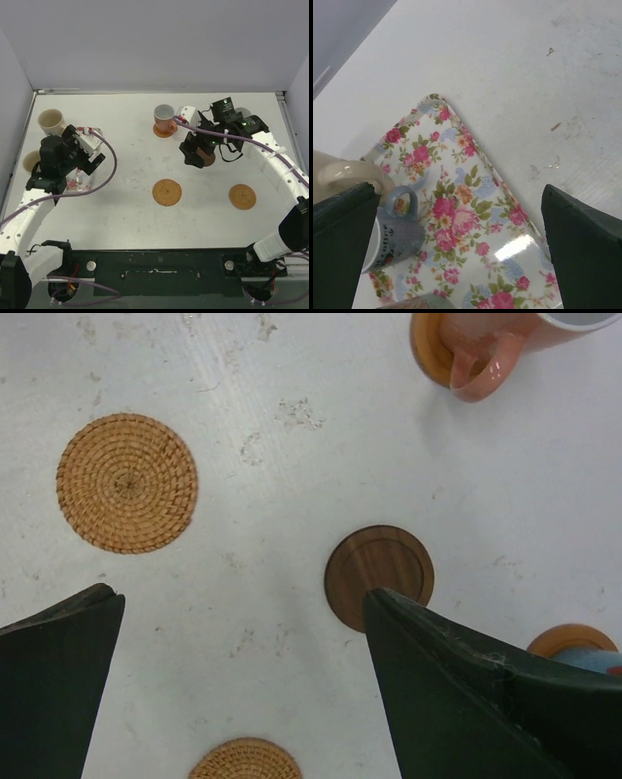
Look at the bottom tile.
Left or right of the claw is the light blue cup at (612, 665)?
Right
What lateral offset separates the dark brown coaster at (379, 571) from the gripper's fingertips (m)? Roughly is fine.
0.11 meters to the right
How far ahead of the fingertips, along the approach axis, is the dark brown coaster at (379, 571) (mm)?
121 millimeters
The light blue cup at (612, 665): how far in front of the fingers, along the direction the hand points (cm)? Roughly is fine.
4 centimeters
